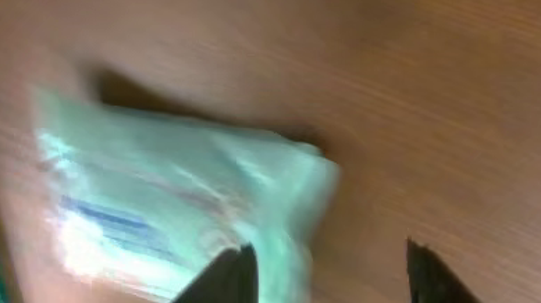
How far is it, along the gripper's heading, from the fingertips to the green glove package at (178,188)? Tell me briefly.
Around 6.6 cm forward.

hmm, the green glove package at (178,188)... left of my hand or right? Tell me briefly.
left

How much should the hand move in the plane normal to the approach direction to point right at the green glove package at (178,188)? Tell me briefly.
Move the gripper 5.3 cm left and 2.4 cm down.

